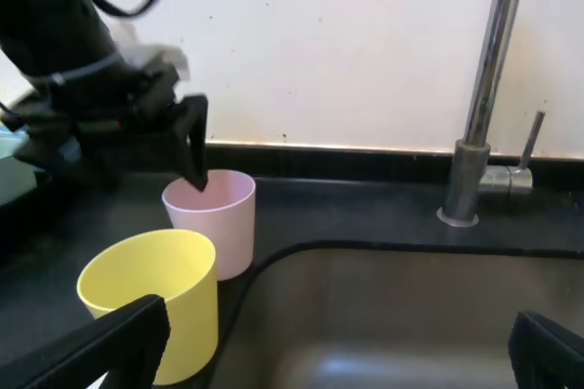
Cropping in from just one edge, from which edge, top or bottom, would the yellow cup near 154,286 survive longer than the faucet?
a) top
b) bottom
a

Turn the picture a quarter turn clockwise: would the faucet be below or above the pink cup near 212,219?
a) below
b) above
a

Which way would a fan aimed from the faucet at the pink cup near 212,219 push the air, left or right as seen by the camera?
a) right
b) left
b

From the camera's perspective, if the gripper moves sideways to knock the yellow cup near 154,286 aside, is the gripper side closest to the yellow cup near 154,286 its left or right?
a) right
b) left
b

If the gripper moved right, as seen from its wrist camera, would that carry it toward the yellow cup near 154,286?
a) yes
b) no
b

